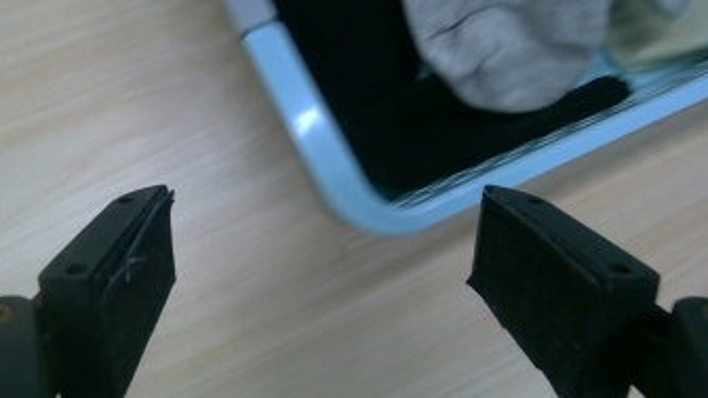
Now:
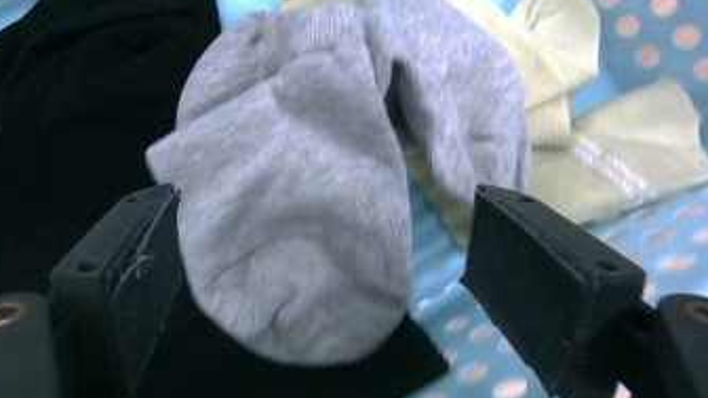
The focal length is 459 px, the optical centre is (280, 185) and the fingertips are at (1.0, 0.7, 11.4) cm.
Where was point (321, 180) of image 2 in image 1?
out of view
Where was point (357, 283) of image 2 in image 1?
[549, 45]
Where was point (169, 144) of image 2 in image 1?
out of view
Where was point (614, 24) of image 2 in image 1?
out of view
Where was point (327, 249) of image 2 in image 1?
[527, 18]
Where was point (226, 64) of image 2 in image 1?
out of view
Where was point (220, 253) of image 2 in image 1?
[443, 12]
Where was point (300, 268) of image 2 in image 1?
[507, 24]
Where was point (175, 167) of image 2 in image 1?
out of view
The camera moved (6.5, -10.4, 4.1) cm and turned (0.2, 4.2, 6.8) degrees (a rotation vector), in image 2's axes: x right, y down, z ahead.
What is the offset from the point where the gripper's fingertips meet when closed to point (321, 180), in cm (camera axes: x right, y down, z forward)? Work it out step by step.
Match in image 1: out of view, so can't triangulate
Depth ≈ 14.4 cm
Right of the camera = (x - centre x) * depth / focal length = (321 - 280) * 14.4 / 459 = 1.3 cm
Down from the camera = (y - centre y) * depth / focal length = (180 - 185) * 14.4 / 459 = -0.2 cm
Offset = (right, down, depth) - fingertips = (1.3, -0.2, 14.4) - (1.0, 0.7, 11.4) = (0.3, -0.9, 3.0) cm
Would the fingertips close on that exact spot? no
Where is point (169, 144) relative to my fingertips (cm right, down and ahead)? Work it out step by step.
Match in image 1: out of view, so can't triangulate
Depth ≈ 14.8 cm
Right of the camera = (x - centre x) * depth / focal length = (169 - 280) * 14.8 / 459 = -3.6 cm
Down from the camera = (y - centre y) * depth / focal length = (144 - 185) * 14.8 / 459 = -1.3 cm
Offset = (right, down, depth) - fingertips = (-3.6, -1.3, 14.8) - (1.0, 0.7, 11.4) = (-4.6, -2.0, 3.4) cm
Would the fingertips close on that exact spot? no
